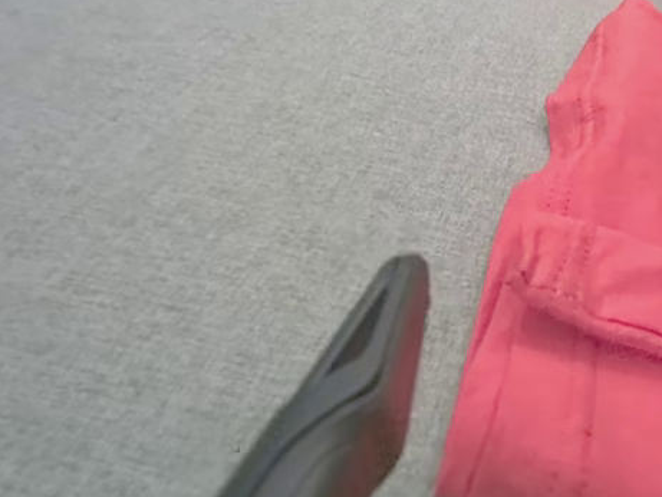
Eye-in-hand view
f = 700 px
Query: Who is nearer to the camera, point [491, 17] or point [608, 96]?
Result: point [608, 96]
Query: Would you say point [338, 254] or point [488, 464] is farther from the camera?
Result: point [338, 254]
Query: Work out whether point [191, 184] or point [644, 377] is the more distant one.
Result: point [191, 184]
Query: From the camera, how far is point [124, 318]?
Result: 170 mm
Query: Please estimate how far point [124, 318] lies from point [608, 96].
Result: 144 mm
